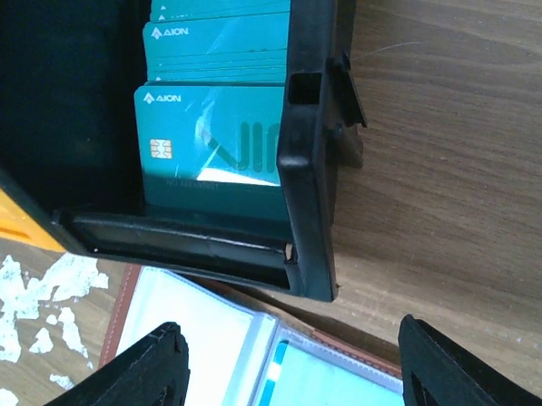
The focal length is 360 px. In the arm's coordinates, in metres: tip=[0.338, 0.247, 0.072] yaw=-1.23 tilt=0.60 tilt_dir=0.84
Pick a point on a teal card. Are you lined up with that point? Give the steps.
Teal card: at (336, 402)
Going straight down, the gripper lands at: (337, 303)
Error right in the picture ≈ 0.000 m
Error up in the picture ≈ -0.038 m
Picture right, in the arm's axes = (cos(yaw), sin(yaw)) = (cos(-1.23), sin(-1.23)) = (0.334, -0.942)
Picture up, in the arm's axes = (-sin(yaw), cos(yaw)) = (0.942, 0.334)
Move = error right × picture right + error up × picture up = 0.000 × (0.334, -0.942) + (-0.038) × (0.942, 0.334) = (-0.036, -0.013) m
New position = tip + move = (0.338, 0.247) + (-0.036, -0.013) = (0.302, 0.234) m
Distance to move = √((-0.036)² + (-0.013)²) = 0.038 m
Lined up (within 0.02 m)? 0.038 ≥ 0.02, so no
